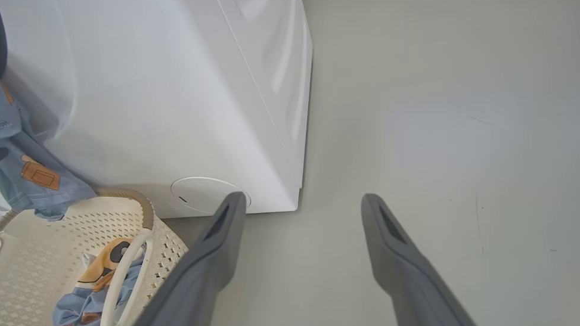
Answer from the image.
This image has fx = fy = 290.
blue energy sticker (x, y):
Not in view.
